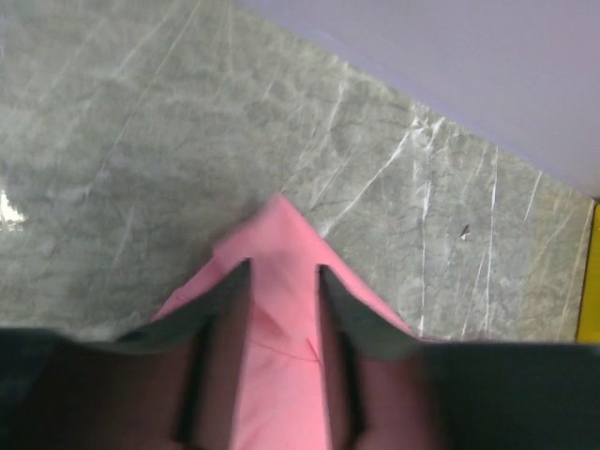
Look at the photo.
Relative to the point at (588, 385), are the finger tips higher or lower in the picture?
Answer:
Higher.
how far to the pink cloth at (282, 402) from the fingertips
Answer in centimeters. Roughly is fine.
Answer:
Approx. 12 centimeters.
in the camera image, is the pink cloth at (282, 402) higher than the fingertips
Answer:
No.
